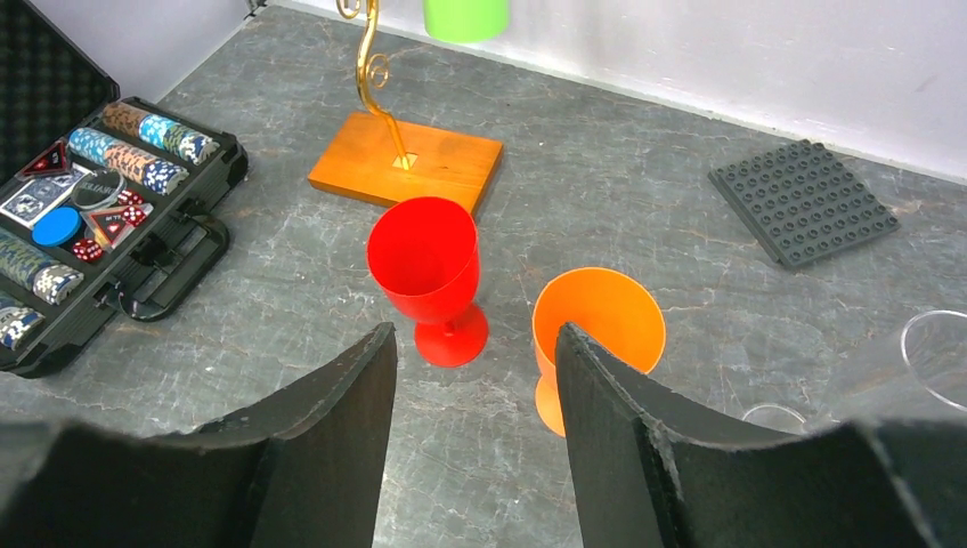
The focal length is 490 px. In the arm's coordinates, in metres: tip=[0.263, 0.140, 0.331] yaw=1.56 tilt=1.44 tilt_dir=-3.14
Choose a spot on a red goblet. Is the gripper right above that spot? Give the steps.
Red goblet: at (421, 248)
Spot straight below the gripper: (512, 490)
Error right in the image ≈ -0.066 m
Error up in the image ≈ 0.167 m
Image right, in the arm's axes = (cos(yaw), sin(yaw)) = (cos(1.56), sin(1.56)) = (0.011, 1.000)
Image up, in the arm's axes = (-sin(yaw), cos(yaw)) = (-1.000, 0.011)
Move = error right × image right + error up × image up = -0.066 × (0.011, 1.000) + 0.167 × (-1.000, 0.011) = (-0.168, -0.064) m
Target = tip + move = (0.263, 0.140) + (-0.168, -0.064) = (0.095, 0.076) m
Distance to move = √((-0.168)² + (-0.064)²) = 0.180 m
Lined up (within 0.02 m)? 0.180 ≥ 0.02, so no
